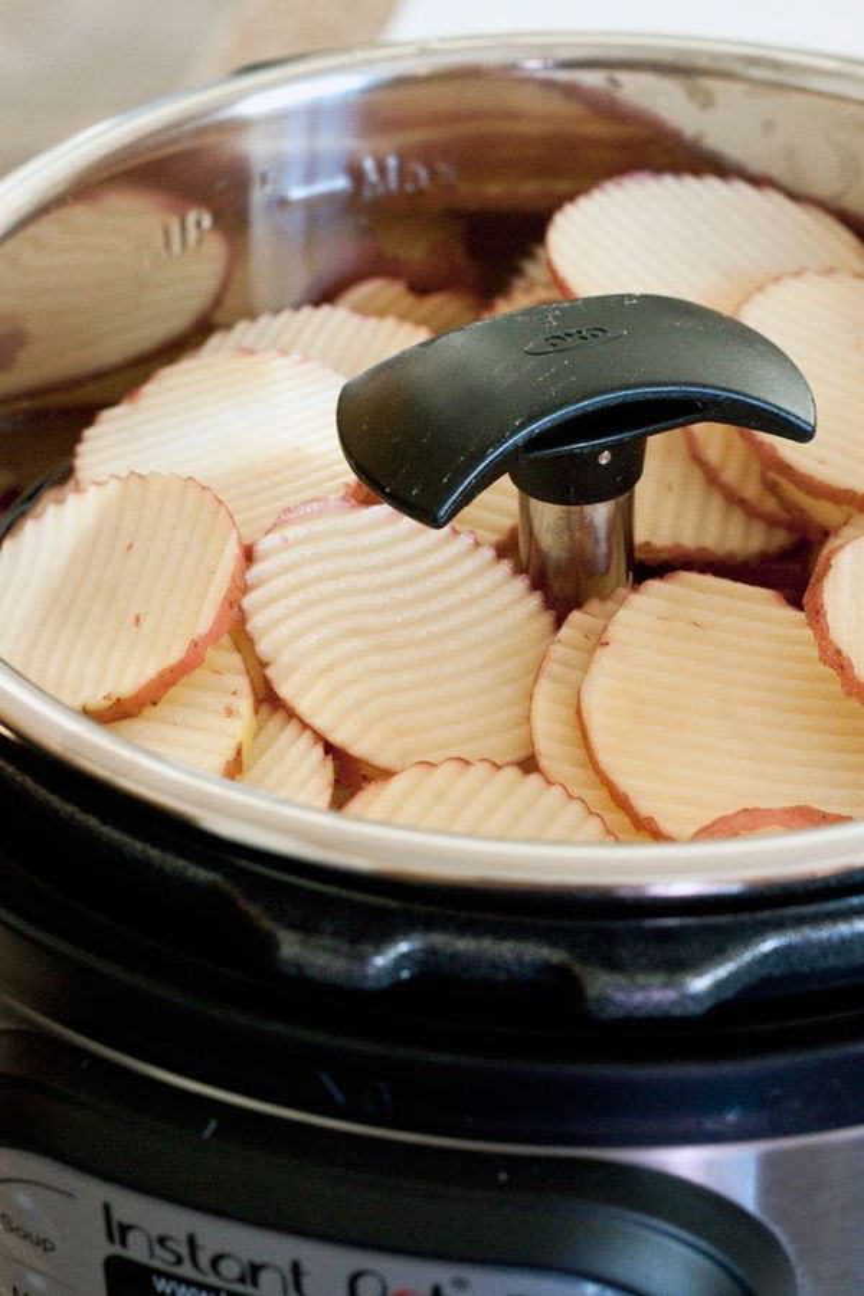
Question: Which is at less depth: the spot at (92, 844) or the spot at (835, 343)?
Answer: The spot at (92, 844)

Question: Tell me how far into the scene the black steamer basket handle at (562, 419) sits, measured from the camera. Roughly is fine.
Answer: 45 cm

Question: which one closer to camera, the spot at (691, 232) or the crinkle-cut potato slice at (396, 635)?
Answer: The crinkle-cut potato slice at (396, 635)

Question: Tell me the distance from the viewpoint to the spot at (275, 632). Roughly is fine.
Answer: 50 cm

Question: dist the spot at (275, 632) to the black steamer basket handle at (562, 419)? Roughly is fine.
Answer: 8 cm

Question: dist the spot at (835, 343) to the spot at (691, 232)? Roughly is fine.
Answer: 6 cm

